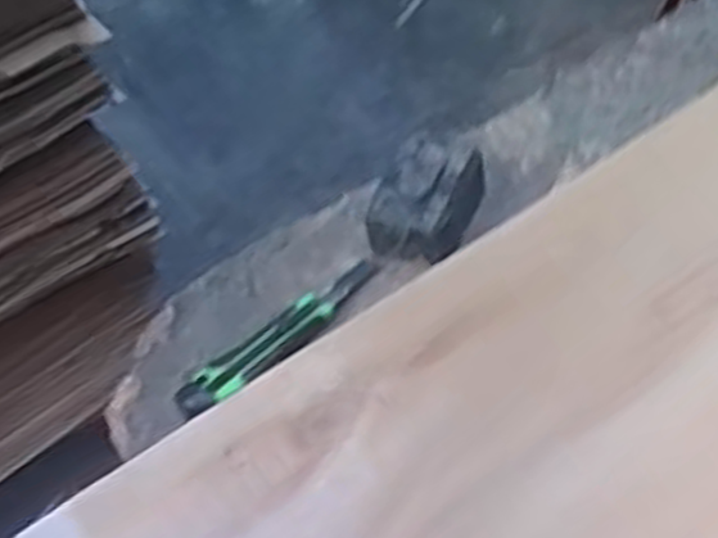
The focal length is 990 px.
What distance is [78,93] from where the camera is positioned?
116.9 cm

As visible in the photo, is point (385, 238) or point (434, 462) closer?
point (434, 462)

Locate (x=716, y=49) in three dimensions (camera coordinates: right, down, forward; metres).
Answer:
(0.377, -0.233, 0.999)

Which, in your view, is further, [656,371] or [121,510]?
[656,371]

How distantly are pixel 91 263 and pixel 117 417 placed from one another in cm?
54.8

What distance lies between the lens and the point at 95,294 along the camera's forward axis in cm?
138.5

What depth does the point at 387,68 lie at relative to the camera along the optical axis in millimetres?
2083

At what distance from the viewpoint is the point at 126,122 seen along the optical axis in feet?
6.317

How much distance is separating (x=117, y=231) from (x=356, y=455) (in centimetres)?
82.5

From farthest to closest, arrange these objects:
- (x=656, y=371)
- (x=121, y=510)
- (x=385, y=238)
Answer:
(x=385, y=238) > (x=656, y=371) > (x=121, y=510)

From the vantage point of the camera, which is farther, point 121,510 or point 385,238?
point 385,238

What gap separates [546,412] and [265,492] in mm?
173

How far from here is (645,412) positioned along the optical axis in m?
0.596

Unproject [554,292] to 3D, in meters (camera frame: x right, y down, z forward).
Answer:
(0.132, 0.015, 0.653)

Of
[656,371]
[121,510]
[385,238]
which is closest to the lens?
[121,510]

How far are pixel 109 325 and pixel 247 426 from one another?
2.967 ft

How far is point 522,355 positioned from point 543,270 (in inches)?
2.94

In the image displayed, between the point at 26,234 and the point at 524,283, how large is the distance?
0.766 metres

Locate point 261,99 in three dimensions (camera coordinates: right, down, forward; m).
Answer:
(-0.186, -0.338, 2.007)

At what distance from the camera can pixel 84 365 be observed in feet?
4.735

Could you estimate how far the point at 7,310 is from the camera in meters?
1.277

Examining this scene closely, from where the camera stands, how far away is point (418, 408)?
0.594m

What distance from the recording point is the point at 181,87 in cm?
198.9
